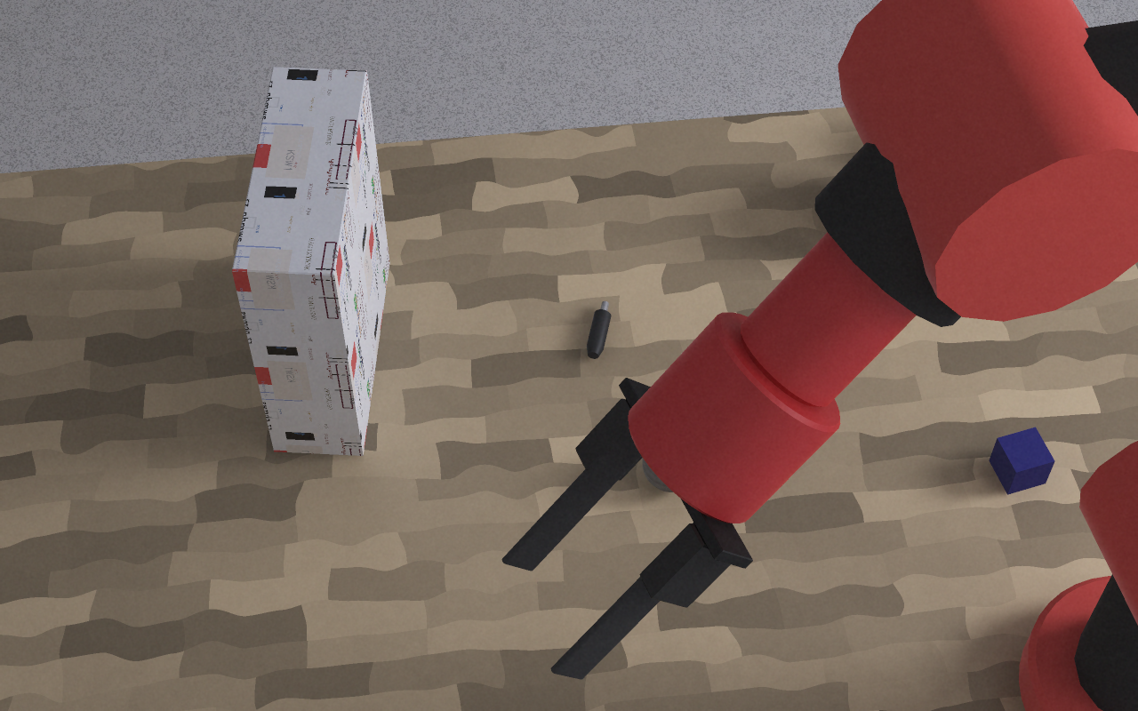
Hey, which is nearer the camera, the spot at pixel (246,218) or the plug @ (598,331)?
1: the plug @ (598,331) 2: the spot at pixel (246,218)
2
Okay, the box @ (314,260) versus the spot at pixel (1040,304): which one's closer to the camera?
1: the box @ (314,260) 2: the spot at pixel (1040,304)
2
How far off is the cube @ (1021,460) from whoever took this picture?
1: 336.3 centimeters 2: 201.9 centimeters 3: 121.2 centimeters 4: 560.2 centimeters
3
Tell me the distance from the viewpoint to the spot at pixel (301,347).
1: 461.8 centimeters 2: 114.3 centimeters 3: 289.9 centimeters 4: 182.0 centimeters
2
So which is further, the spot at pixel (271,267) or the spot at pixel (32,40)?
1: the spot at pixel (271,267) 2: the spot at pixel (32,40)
2
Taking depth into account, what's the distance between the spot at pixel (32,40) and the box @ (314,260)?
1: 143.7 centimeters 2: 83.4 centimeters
1
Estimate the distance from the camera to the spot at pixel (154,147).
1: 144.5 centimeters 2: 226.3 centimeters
2
